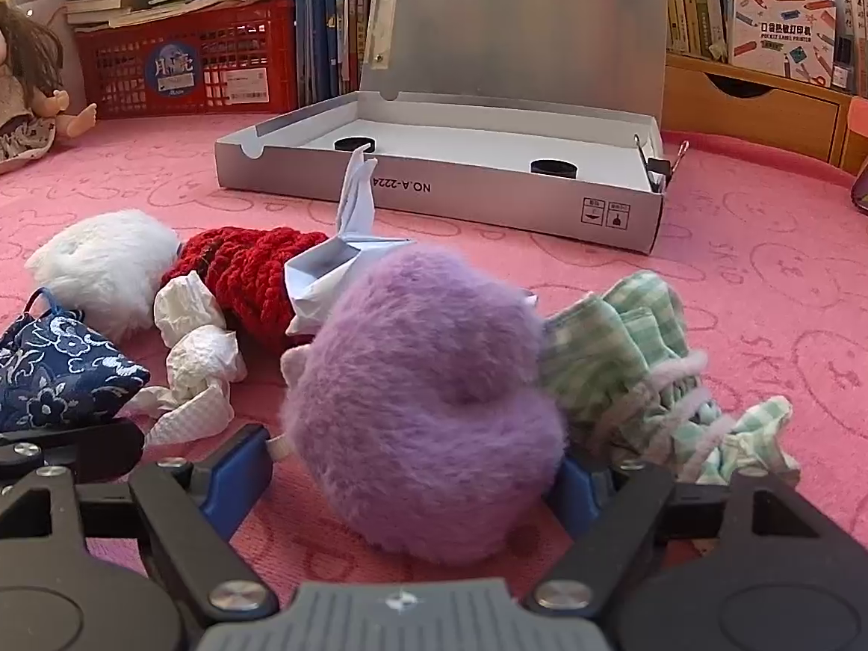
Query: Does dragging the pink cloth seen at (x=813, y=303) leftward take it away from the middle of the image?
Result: no
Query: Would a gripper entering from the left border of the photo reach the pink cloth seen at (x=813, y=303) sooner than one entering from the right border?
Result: no
